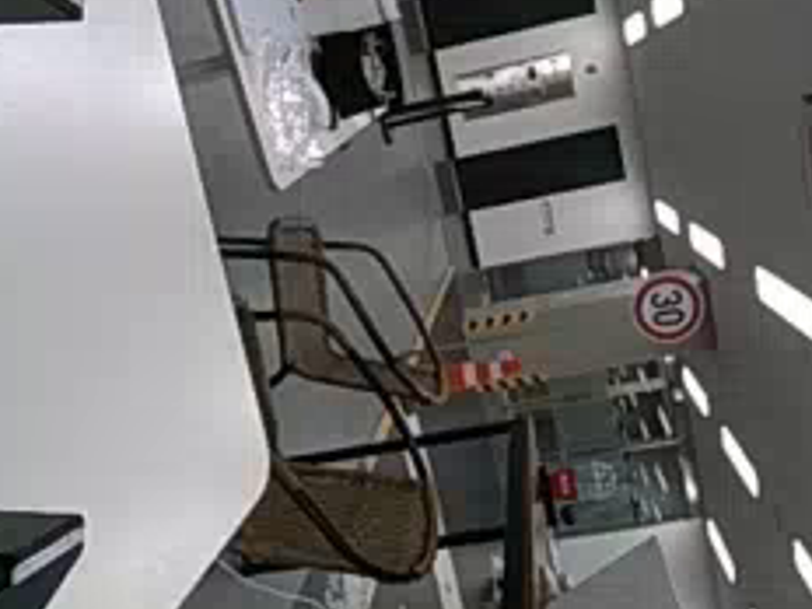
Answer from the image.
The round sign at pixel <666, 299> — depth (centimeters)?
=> The camera is 483.0cm from the round sign at pixel <666, 299>.
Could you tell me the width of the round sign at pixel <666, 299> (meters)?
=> I'd say 0.448m.
